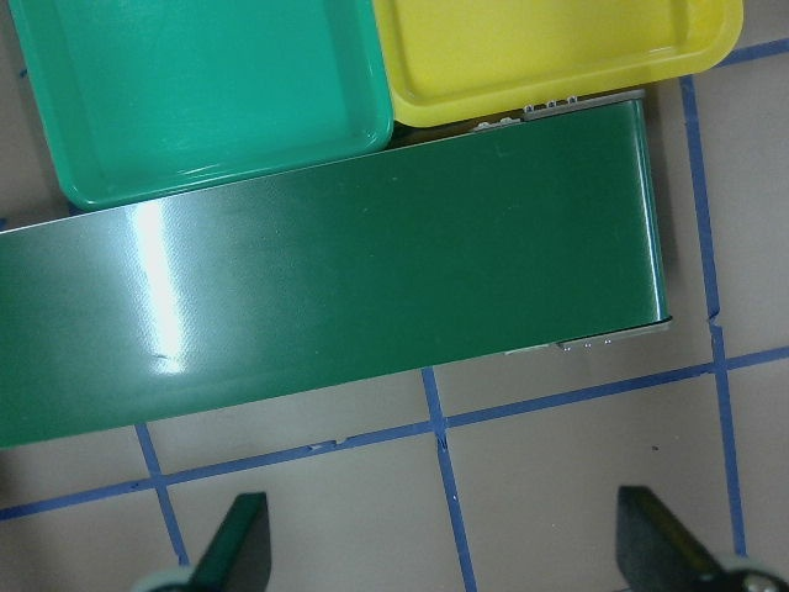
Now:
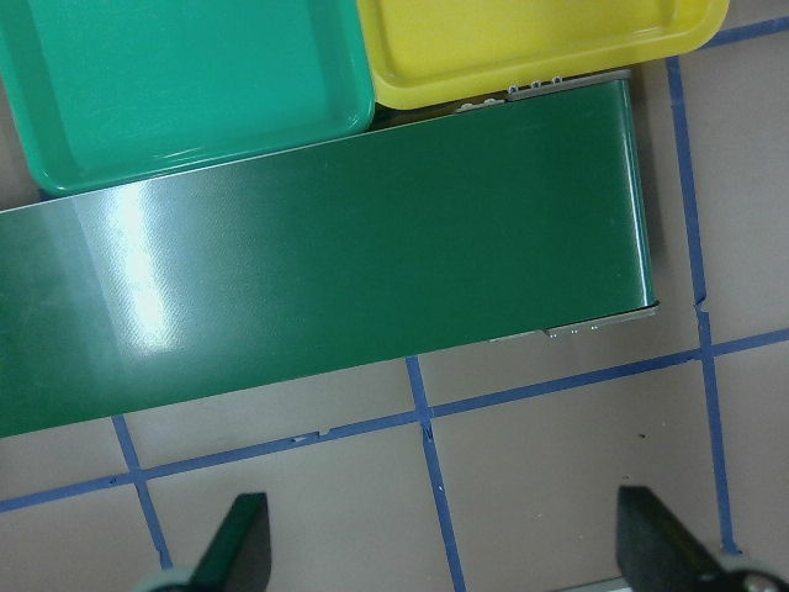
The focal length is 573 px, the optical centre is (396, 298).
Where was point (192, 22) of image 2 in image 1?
[217, 42]
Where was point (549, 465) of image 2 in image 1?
[562, 476]
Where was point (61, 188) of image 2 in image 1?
[89, 202]
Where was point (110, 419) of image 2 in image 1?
[133, 427]
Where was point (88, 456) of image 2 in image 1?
[110, 462]
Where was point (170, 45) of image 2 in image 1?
[196, 64]
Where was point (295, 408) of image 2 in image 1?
[312, 417]
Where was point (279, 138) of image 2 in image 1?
[300, 155]
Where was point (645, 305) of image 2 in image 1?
[658, 320]
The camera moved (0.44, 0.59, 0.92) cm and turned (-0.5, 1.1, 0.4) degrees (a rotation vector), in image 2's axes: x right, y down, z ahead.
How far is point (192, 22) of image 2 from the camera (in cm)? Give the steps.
In image 1: (217, 42)
Lens distortion: small
Without the rotation = (217, 42) rotated by (0.5, -1.1, -0.4) degrees = (202, 36)
Parallax in y = 36 - 22 = 14 px
Pixels from centre = 36 - 298 = -262 px
Depth = (focal length * move down - pixels from centre * move ahead) / parallax = (573 * 0.59 - (-262) * 0.92) / 14 = (338.07 - (-241.04)) / 14 = 579.11 / 14 = 41.4 cm
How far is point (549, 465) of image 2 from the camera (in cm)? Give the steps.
In image 1: (562, 476)
Lens distortion: small
Without the rotation = (562, 476) rotated by (0.5, -1.1, -0.4) degrees = (551, 468)
Parallax in y = 468 - 465 = 3 px, too small to triangulate
Depth ~ 49.0 cm
